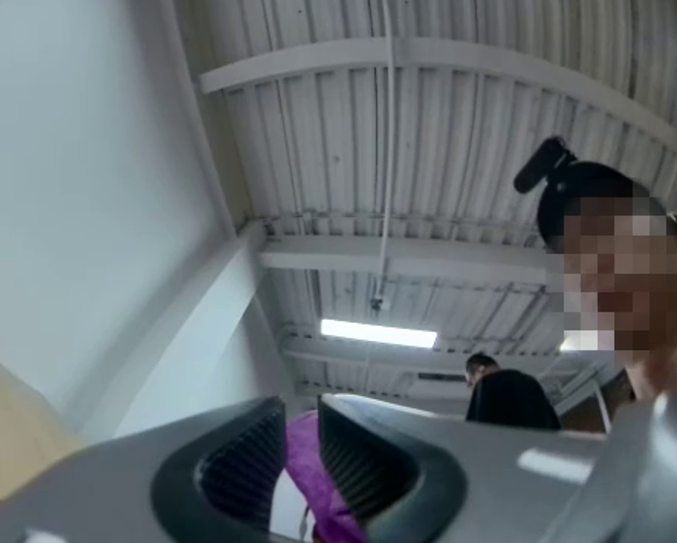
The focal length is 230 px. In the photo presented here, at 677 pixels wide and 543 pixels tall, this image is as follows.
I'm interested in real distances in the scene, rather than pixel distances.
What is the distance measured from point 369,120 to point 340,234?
100.2 centimetres

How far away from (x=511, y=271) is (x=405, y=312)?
121.2 cm

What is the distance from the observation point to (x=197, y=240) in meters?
1.515

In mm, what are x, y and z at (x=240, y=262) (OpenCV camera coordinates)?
(-785, -82, 1748)

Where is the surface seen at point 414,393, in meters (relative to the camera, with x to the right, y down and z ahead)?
(1.336, 2.019, 3.570)

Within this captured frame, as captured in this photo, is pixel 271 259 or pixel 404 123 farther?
pixel 271 259

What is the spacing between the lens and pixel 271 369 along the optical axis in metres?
3.021

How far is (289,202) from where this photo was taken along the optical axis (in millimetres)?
2003

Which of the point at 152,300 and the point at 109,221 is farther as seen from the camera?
the point at 152,300

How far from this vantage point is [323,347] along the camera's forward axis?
3283mm

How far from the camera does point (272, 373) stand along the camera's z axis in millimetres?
3065

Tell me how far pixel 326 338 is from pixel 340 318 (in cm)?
56.9

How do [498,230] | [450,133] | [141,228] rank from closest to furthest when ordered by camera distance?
1. [141,228]
2. [450,133]
3. [498,230]

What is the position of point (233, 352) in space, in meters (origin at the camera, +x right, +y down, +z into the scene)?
(-1.062, 0.835, 2.100)

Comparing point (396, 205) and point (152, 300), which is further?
point (396, 205)

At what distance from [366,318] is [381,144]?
1.962 m

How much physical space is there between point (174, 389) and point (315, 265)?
1.467 metres

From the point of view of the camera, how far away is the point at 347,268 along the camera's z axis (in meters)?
2.043

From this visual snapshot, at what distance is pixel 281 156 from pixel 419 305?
206.3cm

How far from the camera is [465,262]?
6.091 ft

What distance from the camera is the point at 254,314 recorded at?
2504 millimetres

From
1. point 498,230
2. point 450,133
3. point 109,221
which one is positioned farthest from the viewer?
point 498,230

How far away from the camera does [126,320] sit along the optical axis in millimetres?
929
